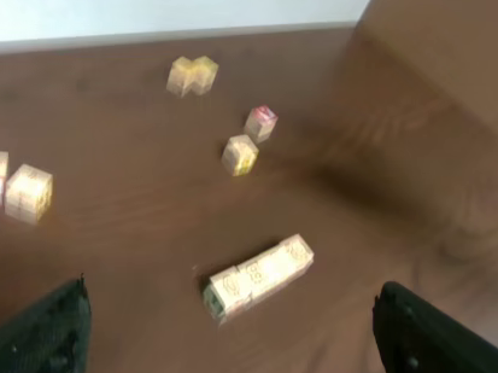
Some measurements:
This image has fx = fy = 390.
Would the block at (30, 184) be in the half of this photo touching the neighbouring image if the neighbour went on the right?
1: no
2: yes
1
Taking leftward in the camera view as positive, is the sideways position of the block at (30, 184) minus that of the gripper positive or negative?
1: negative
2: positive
2
